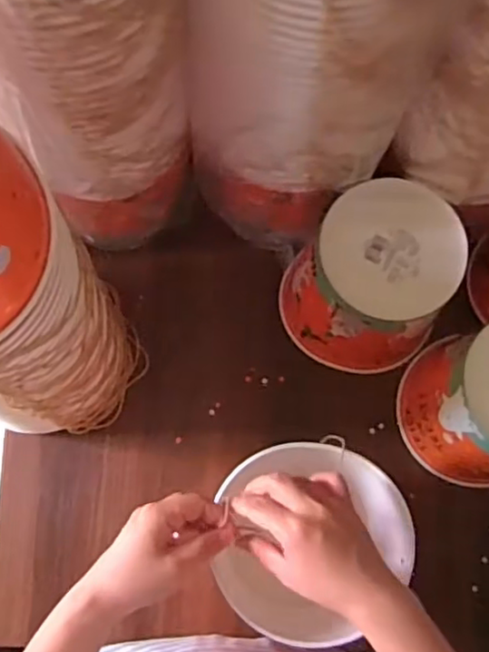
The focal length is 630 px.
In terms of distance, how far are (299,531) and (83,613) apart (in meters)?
0.156

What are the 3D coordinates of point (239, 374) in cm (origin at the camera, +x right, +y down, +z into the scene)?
(-0.6, 5.3, 66.0)

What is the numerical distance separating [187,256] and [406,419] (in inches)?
11.47

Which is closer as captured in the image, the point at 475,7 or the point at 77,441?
the point at 475,7

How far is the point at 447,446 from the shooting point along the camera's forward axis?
592 millimetres

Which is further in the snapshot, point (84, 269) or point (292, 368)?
point (292, 368)

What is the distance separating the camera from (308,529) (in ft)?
1.376

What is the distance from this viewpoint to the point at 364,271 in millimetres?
571

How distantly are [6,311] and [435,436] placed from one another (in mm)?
414

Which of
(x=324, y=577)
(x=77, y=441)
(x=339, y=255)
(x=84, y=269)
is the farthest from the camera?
(x=77, y=441)

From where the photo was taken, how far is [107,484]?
2.059 feet

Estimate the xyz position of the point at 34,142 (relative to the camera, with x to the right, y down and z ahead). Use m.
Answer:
(-0.154, -0.131, 0.483)

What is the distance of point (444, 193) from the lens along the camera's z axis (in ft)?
1.880

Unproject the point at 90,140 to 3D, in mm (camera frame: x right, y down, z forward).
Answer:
(-114, -134, 490)

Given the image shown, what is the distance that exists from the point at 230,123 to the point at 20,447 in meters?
0.373

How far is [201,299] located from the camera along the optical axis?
0.684 m

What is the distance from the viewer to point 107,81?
44.1 cm

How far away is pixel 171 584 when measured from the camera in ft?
1.353

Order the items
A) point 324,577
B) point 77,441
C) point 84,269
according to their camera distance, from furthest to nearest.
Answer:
point 77,441, point 84,269, point 324,577

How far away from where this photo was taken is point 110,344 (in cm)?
58.4

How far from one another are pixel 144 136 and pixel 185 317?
8.49 inches

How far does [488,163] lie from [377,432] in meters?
0.282

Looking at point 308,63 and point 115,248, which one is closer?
point 308,63
